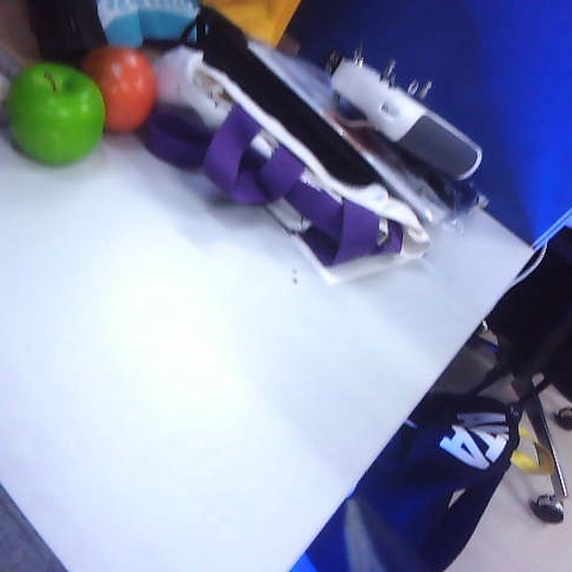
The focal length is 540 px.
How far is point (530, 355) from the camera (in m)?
1.149
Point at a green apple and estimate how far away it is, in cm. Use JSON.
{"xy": [56, 110], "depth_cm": 43.2}
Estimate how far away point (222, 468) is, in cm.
35.0
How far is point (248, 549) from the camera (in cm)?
32.3
